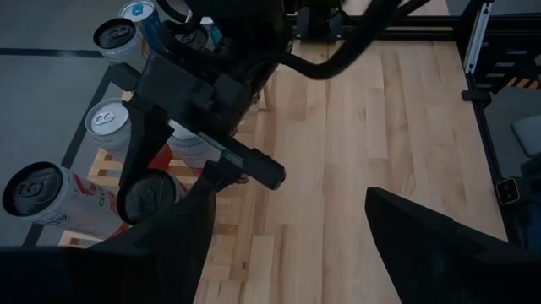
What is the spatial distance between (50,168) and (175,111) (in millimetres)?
172

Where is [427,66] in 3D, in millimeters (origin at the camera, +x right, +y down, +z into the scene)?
(396, -226, 693)

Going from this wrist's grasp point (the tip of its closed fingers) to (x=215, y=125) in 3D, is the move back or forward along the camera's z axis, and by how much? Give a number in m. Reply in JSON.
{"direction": "forward", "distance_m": 0.108}

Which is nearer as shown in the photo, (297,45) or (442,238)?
(442,238)

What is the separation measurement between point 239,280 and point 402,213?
0.481 meters

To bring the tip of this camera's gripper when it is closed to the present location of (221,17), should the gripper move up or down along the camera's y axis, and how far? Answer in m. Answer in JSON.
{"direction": "up", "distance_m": 0.115}

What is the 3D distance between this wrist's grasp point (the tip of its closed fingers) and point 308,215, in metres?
0.453

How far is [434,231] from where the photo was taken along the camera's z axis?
0.071 metres

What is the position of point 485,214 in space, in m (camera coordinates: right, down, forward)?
(0.412, 0.115, 0.523)

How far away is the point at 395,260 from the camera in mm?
88

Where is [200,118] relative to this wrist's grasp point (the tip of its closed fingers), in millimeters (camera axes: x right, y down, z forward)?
(-63, -46, 92)

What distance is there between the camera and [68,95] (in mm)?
1889

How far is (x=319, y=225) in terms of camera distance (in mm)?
537

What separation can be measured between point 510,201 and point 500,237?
0.070 meters

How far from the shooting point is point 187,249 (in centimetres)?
7.6

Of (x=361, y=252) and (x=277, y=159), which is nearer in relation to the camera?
(x=361, y=252)

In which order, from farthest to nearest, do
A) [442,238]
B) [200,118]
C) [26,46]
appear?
[26,46] → [200,118] → [442,238]

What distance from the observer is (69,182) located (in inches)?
10.34

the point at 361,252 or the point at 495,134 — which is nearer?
the point at 361,252

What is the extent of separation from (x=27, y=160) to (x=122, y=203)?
1991 millimetres

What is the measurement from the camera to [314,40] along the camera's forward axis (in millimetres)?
757

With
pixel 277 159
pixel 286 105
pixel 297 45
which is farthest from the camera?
pixel 297 45

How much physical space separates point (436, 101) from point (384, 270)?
0.413 meters

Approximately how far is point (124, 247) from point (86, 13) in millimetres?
2978

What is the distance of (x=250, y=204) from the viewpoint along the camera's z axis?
1.856 feet

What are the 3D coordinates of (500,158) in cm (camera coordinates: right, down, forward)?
(49.4, 0.8, 58.6)

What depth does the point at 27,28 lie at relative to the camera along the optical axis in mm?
2262
